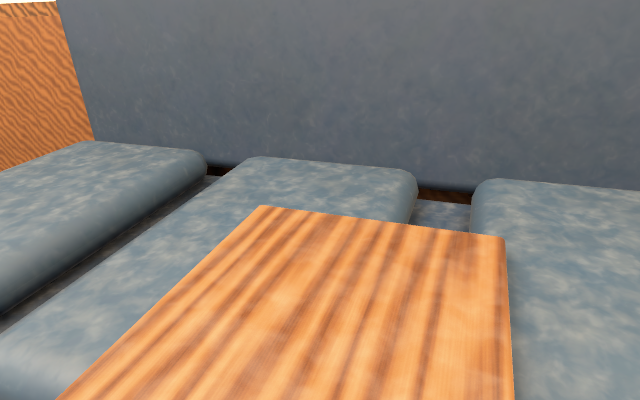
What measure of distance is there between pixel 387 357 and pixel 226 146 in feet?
3.636

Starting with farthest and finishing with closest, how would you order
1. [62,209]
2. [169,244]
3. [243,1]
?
[243,1]
[62,209]
[169,244]

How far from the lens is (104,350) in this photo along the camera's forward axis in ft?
1.984

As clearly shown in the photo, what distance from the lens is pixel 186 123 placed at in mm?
1495

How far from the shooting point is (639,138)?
104.6cm

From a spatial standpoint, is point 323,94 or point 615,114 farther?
point 323,94

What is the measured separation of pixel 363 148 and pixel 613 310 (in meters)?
0.805

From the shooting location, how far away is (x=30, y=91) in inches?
71.92

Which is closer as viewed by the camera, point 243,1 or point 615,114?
point 615,114

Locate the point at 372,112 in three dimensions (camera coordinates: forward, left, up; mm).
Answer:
(1248, -155, 258)

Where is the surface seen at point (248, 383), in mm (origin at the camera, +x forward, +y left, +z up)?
(495, 84, -215)

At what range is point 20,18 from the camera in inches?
65.94

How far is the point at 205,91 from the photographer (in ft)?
4.633

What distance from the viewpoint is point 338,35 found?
46.74 inches

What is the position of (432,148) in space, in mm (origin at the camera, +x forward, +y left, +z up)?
(1233, -328, 150)

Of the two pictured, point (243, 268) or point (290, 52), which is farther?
point (290, 52)

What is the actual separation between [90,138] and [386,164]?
131.3cm

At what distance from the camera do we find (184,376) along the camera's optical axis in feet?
1.665

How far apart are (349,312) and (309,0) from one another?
0.919 m

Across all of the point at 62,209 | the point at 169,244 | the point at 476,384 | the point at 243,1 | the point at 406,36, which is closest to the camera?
the point at 476,384

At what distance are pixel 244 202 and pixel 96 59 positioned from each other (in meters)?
0.934

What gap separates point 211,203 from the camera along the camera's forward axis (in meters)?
1.025

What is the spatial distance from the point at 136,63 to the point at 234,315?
1183mm
